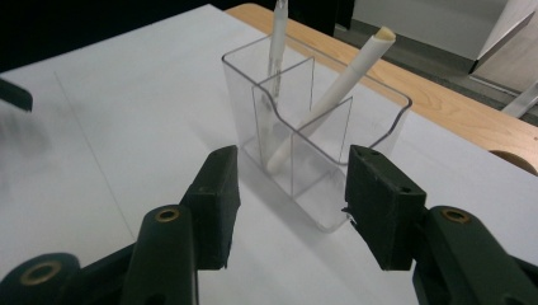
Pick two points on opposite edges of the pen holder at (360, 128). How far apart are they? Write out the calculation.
Real span ≈ 11.0 cm
Opposite edges: (269, 176), (331, 58)
Span in the image = sqrt((331 - 269)^2 + (176 - 58)^2) = 133 px
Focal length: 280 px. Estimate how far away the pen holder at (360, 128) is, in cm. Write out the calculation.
Distance = focal length * real span / span in the image = 280 * 11.0 / 133 = 23.2 cm
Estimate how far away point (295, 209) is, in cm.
23.4
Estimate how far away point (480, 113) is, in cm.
32.4
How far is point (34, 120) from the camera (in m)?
0.334
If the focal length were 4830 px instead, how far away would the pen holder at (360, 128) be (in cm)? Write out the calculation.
Distance = focal length * real span / span in the image = 4830 * 11.0 / 133 = 399.5 cm
